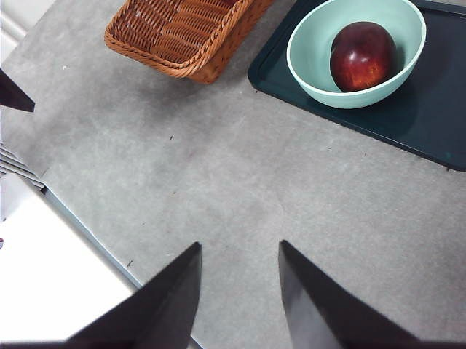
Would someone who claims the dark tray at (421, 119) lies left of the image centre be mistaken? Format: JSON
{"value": "yes"}
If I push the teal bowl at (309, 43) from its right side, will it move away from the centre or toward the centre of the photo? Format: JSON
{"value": "toward the centre"}
